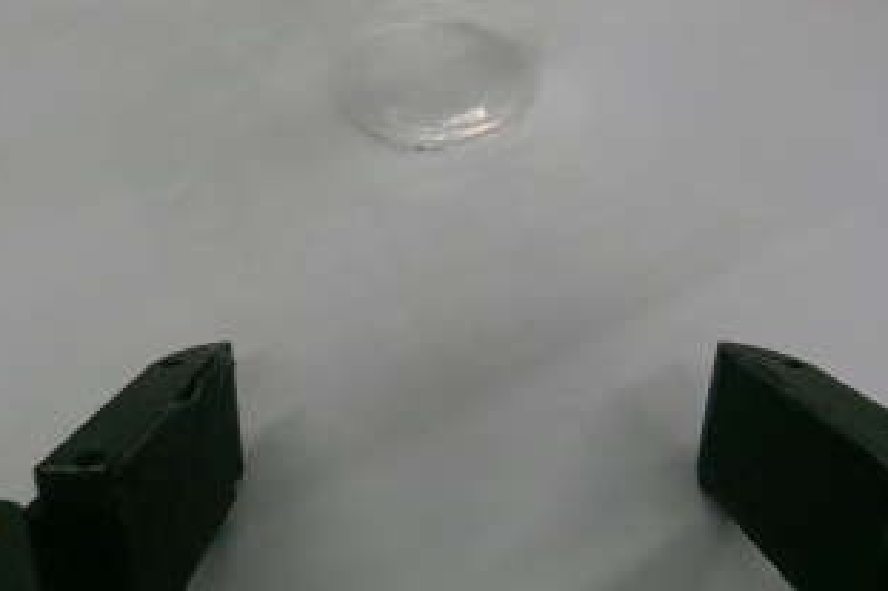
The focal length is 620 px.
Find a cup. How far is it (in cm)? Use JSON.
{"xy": [435, 58], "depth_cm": 15.8}
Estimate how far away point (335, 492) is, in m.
0.104
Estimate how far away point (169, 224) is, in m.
0.133
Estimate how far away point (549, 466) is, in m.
0.106
